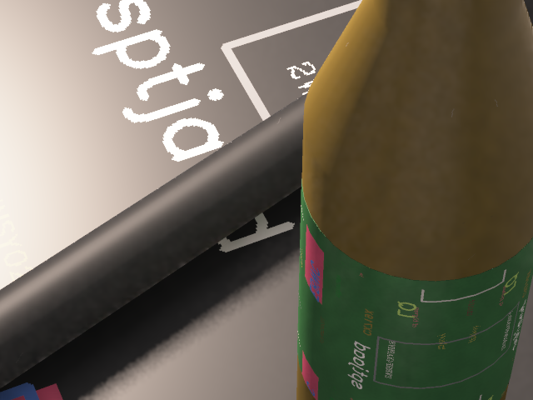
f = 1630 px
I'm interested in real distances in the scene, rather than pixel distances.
est. distance pixel (495,371) to pixel (456,214) = 3.1 inches
measured depth of pixel (168,381) = 19.5 inches
pixel (456,214) z distance from camera = 14.1 inches
distance pixel (396,164) to pixel (368,399) = 3.6 inches
